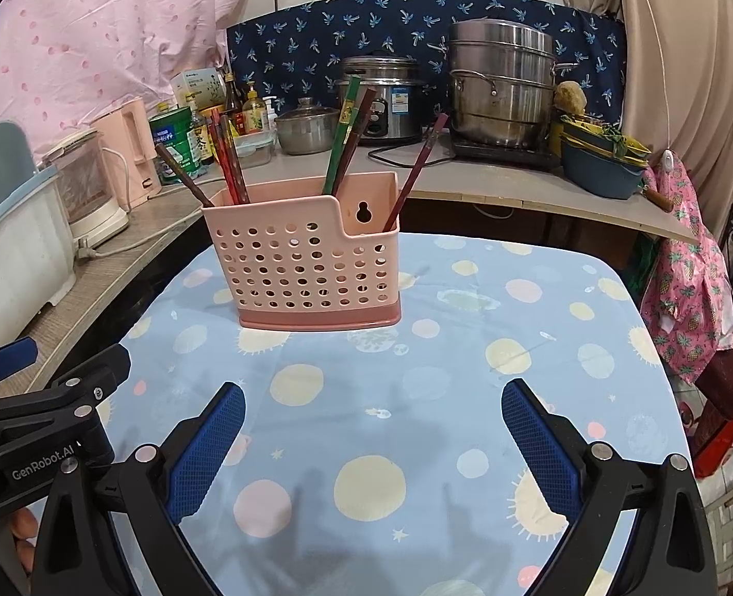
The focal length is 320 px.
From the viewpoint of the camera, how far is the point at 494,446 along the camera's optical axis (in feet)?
0.72

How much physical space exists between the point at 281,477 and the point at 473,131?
2.572 ft

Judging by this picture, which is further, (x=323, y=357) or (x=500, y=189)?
(x=500, y=189)

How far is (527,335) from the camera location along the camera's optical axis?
0.31m

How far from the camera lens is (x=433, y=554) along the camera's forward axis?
16.2 cm

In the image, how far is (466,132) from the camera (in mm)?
693

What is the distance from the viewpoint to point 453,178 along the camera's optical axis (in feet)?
1.96

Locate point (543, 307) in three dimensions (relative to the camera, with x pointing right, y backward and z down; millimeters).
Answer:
(210, -339, 12)

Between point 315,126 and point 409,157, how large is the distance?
268 mm

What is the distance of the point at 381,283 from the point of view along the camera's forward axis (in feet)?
1.04

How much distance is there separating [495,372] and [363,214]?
20.6cm

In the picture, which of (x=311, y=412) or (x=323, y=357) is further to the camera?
(x=323, y=357)

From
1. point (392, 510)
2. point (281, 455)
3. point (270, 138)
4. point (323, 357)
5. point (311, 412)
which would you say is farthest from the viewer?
point (270, 138)

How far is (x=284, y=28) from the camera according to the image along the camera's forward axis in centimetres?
81.6

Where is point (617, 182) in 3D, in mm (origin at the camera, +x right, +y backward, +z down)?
(558, -515, -257)

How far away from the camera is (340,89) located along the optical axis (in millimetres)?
752

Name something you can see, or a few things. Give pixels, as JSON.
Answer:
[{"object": "pink floral garment", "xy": [692, 285]}]

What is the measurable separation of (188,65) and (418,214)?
100.4cm
